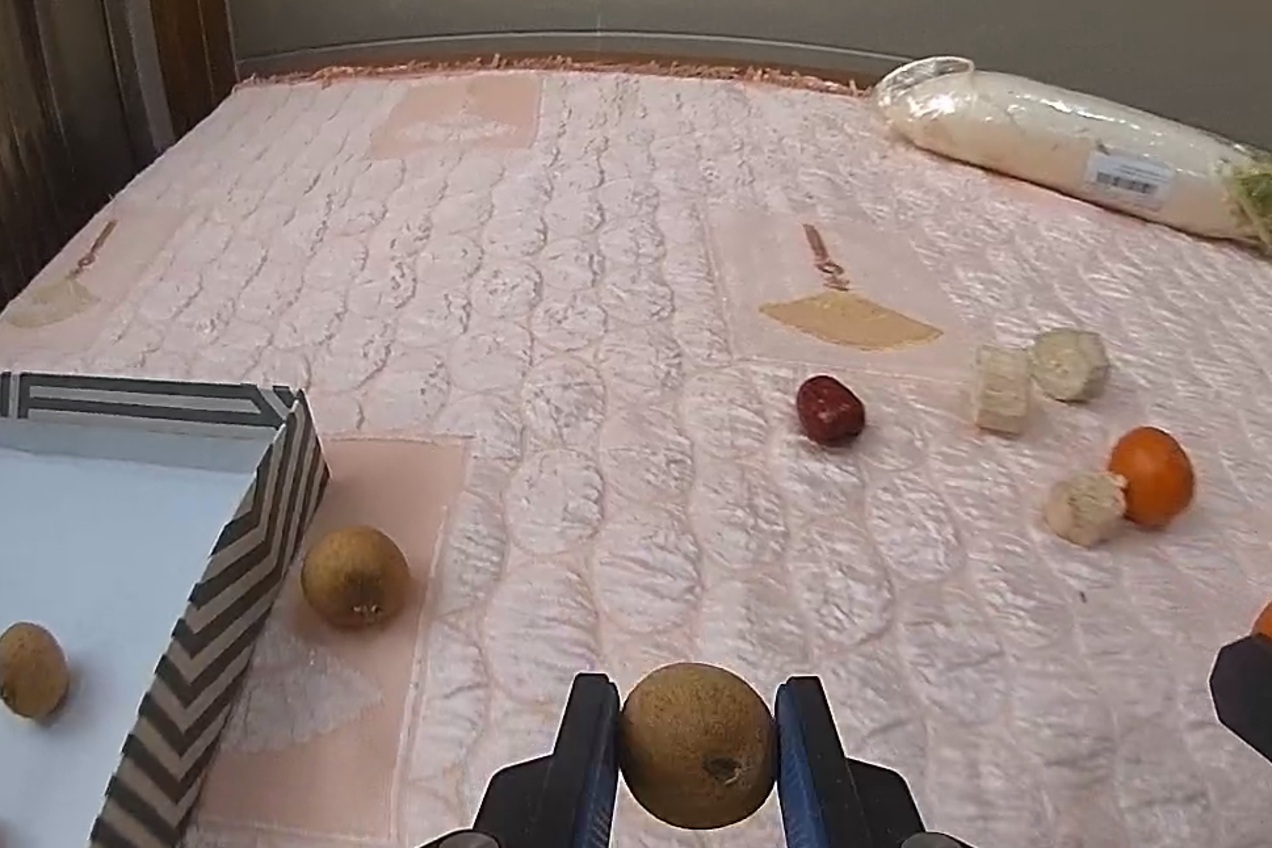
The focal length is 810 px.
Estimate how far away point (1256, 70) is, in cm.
63.6
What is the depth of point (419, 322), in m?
0.298
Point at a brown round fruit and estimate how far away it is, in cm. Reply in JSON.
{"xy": [699, 746], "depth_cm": 10.9}
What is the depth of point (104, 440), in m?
0.224
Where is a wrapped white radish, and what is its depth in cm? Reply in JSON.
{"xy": [1096, 159], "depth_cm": 41.6}
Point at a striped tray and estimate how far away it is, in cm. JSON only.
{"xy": [229, 572], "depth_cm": 17.5}
